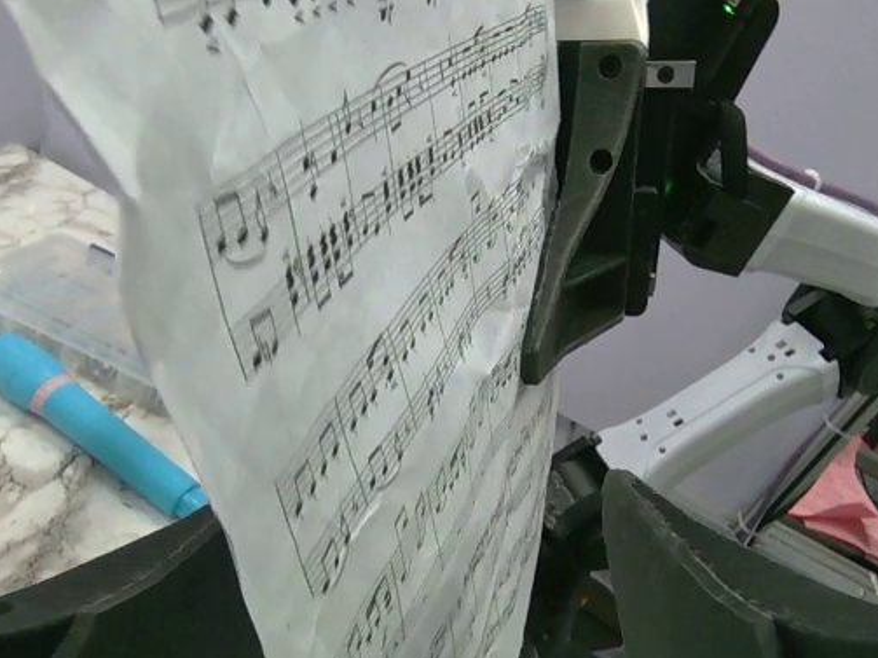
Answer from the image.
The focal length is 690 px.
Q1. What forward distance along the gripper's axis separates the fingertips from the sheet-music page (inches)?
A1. 0.5

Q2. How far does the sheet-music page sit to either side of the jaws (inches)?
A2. left 0.6

